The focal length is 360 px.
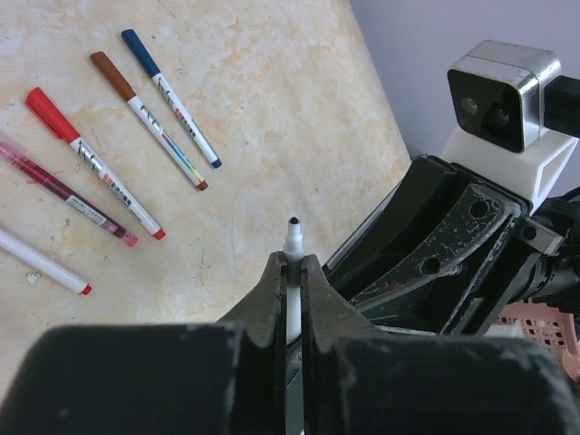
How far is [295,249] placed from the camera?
0.144m

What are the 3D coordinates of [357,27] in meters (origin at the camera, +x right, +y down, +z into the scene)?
(0.108, -0.327, 0.603)

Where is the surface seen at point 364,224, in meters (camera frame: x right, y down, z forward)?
(0.104, 0.009, 0.526)

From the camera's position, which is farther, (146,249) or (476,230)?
(146,249)

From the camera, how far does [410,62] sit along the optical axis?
0.627 m

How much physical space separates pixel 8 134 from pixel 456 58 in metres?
0.616

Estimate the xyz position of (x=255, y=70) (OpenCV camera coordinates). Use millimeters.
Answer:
(-47, -175, 417)

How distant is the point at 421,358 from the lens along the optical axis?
1.26 inches

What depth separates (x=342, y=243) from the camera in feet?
1.614

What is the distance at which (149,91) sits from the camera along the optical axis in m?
0.320

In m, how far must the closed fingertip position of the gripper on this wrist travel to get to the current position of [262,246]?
0.242

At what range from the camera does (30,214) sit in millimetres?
244

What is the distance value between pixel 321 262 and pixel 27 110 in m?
0.330

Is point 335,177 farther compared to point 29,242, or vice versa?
point 335,177

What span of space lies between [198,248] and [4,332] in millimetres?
151

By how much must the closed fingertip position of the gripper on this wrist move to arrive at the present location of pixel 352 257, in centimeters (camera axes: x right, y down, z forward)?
(2.9, 0.1, 3.3)

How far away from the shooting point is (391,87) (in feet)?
2.182

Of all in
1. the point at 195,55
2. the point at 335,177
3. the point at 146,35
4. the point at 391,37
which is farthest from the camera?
the point at 391,37

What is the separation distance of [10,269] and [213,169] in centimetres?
18.4

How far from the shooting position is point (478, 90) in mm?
151

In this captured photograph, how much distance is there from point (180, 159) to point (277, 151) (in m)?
0.135

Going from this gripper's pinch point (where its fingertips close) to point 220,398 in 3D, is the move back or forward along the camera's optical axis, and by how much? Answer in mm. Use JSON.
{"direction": "back", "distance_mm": 116}

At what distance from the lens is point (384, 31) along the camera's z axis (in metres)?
0.625

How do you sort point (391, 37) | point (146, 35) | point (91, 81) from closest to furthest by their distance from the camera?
point (91, 81)
point (146, 35)
point (391, 37)

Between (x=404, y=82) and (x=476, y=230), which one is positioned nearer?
(x=476, y=230)

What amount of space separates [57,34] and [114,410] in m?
0.336

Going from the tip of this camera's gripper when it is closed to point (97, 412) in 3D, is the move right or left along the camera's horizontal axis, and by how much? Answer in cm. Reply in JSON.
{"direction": "left", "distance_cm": 1.7}
